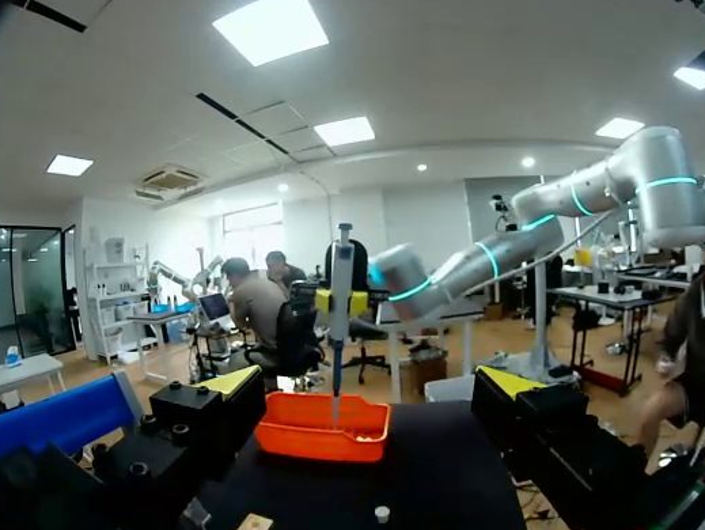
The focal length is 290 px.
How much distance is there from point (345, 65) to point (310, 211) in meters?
3.707

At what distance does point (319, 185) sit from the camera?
16.013ft

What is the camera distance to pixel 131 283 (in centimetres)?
375.5

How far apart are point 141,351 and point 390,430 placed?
11.207 feet

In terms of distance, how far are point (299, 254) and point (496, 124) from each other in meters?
4.074

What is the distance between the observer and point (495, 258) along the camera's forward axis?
1.781ft

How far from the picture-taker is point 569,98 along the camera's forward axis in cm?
199.9

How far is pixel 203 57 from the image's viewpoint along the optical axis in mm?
1415

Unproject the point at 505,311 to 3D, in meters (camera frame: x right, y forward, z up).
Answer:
(2.582, 4.341, -0.797)

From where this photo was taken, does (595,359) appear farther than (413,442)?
Yes

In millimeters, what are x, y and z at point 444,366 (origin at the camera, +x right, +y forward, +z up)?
(769, 2232, -853)

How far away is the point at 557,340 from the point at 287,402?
3.390 meters

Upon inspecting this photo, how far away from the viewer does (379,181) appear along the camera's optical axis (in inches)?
196.83

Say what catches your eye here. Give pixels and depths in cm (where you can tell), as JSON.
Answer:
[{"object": "orange bin", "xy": [323, 427]}, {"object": "pipette", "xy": [341, 299], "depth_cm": 35.4}]

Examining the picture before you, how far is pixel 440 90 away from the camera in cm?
224.2

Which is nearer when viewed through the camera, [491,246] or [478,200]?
[491,246]

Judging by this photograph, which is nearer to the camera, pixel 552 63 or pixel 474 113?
pixel 552 63

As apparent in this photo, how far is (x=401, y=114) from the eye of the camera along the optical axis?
2761 millimetres
